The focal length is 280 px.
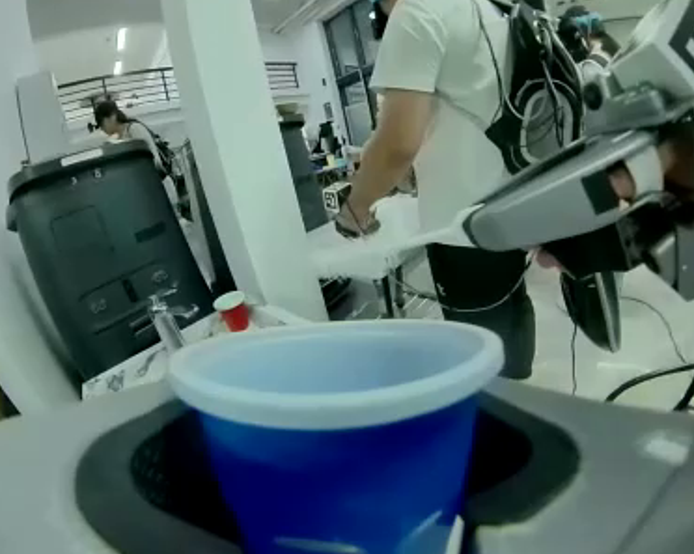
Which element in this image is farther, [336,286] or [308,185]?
[336,286]

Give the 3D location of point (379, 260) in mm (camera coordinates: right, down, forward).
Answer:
(93, -47, 794)

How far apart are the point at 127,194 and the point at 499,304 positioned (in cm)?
126.3

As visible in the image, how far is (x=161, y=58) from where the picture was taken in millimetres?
3639

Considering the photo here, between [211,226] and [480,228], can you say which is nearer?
[480,228]

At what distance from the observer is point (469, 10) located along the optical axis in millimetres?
421

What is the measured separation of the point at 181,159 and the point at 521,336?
1.714m

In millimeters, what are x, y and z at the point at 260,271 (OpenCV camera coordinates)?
(-257, -14, 814)

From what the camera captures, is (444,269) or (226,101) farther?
(444,269)

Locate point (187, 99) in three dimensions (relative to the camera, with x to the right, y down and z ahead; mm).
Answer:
(-472, -511, 655)

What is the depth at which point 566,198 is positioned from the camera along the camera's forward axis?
0.109 m

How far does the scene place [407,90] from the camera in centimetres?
48.9

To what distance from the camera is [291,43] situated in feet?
15.576

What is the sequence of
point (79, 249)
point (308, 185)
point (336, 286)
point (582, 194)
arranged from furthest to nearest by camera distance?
point (336, 286) > point (308, 185) > point (79, 249) > point (582, 194)

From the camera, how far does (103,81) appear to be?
124.72 inches

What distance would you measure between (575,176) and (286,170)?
80.7 centimetres

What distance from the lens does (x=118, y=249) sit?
766mm

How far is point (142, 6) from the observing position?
2718 mm

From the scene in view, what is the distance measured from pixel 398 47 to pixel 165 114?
555.5 centimetres

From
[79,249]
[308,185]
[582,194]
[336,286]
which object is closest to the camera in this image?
[582,194]

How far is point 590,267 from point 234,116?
79.7cm

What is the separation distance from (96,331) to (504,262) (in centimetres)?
129.0

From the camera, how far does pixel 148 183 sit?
0.825m
